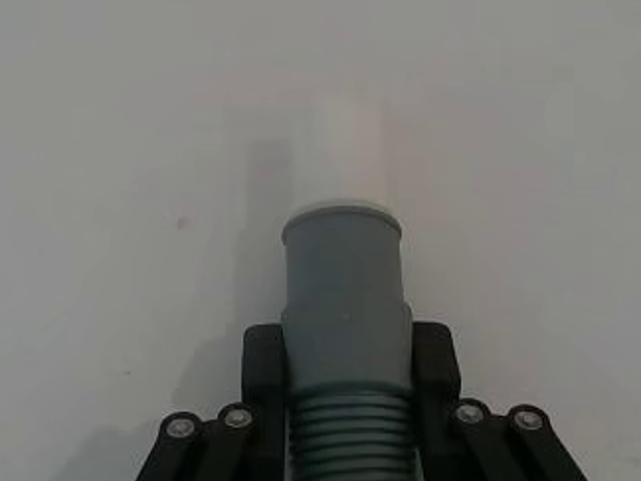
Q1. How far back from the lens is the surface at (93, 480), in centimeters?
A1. I'd say 17.2 cm.

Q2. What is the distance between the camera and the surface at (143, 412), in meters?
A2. 0.180 m.

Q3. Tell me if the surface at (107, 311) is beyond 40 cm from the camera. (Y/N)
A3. N.

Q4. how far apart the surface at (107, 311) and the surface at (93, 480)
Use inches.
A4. Straight line: 1.6 in.

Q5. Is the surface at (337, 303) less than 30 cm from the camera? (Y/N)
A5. Y.

